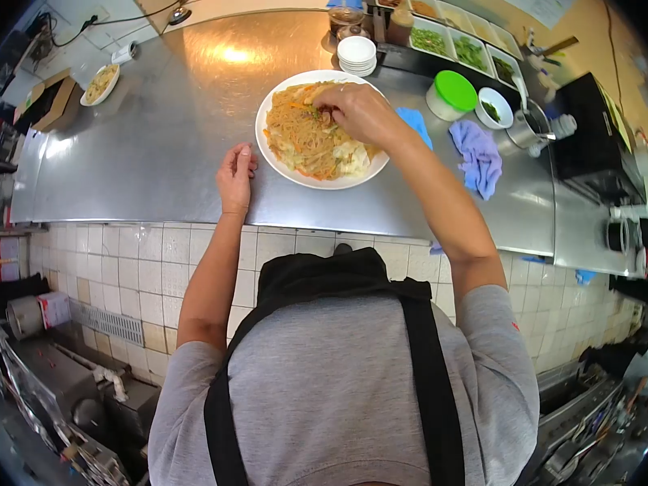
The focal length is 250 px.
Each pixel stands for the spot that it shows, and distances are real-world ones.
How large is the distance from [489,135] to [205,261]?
2.122 ft

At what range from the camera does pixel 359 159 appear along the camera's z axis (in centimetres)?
41.1

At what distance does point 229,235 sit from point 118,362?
1888mm

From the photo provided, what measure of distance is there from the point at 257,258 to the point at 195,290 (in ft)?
3.20

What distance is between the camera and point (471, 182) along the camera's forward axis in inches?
17.95

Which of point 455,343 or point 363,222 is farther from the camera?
point 363,222

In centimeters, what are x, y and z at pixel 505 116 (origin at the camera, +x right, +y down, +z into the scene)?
(45.5, -32.6, 43.7)

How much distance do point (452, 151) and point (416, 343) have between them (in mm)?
449

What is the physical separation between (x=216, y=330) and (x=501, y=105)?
30.58 inches

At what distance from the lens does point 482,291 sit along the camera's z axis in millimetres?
236

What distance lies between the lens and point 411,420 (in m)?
0.14

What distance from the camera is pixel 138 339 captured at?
1259mm

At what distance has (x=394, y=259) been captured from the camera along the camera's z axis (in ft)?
4.24

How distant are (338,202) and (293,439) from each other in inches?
16.12

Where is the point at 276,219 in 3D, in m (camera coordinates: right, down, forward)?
(-0.088, -0.045, 0.457)

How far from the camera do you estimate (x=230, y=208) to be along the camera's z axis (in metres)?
0.39

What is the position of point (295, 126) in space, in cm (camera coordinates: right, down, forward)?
(-4.6, -19.5, 38.3)

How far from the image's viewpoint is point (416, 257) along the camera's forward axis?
1292mm

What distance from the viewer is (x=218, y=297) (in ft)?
1.11
